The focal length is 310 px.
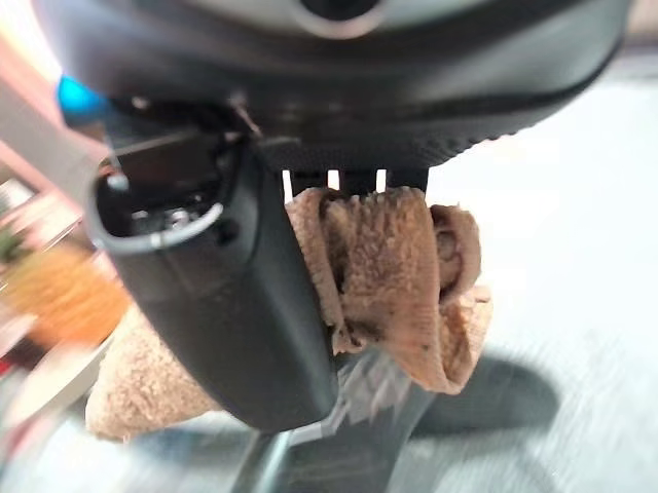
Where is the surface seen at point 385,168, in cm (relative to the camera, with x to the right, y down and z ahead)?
(1.3, -2.0, 7.4)

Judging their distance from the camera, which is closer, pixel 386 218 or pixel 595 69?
pixel 595 69

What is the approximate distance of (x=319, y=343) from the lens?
87 mm

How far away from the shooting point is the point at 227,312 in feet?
0.234

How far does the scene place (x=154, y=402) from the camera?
4.43 inches

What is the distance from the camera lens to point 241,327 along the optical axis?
0.248 feet

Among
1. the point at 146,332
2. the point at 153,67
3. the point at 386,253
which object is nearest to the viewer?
the point at 153,67

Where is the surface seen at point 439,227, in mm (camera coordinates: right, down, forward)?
(29, -7, 83)

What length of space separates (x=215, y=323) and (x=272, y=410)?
40 mm

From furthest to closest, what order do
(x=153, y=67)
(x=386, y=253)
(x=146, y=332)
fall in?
1. (x=146, y=332)
2. (x=386, y=253)
3. (x=153, y=67)

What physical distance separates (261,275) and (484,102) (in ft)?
0.173

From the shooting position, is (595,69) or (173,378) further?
(173,378)

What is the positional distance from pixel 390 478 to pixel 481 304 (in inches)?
4.22

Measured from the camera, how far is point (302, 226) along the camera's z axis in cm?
8.4

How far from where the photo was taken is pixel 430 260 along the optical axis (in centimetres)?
7.9

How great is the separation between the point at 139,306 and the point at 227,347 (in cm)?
2.3

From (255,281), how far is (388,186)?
46 millimetres

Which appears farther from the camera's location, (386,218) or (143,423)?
(143,423)

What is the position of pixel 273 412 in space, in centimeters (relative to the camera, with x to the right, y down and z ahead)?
(-1.7, 4.8, 9.5)

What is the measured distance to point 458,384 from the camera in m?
0.094

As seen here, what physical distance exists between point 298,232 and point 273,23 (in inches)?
1.89

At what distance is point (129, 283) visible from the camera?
0.199 feet

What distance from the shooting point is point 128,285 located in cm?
6.1
